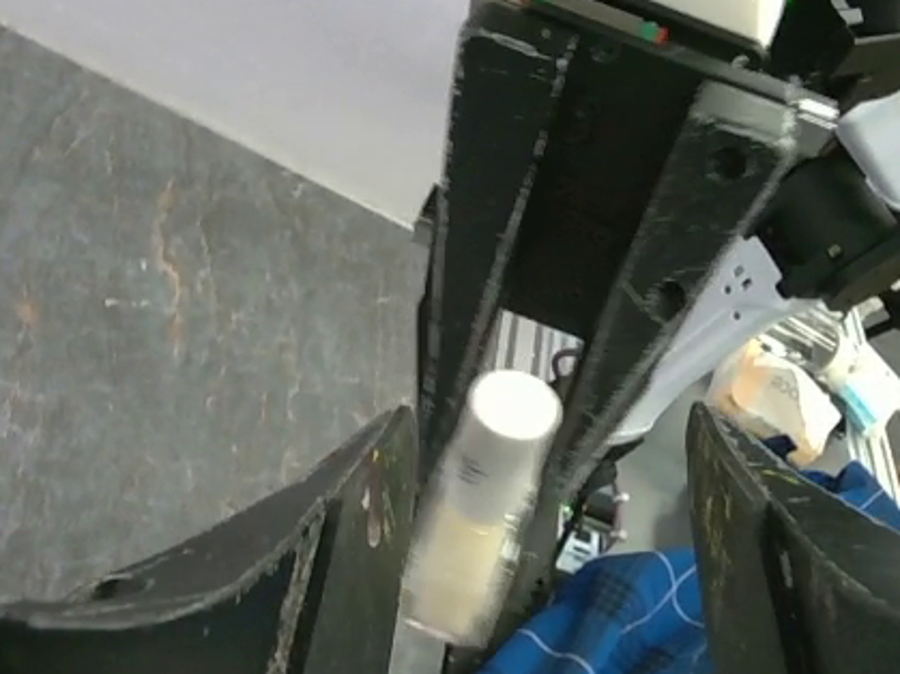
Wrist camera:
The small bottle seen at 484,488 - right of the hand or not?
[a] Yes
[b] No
b
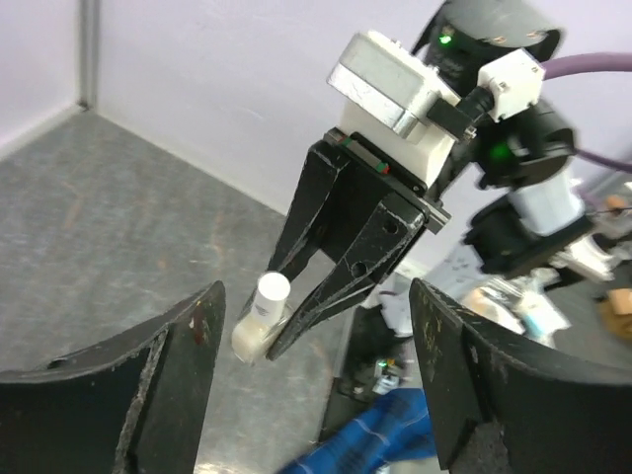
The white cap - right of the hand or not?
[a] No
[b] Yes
a
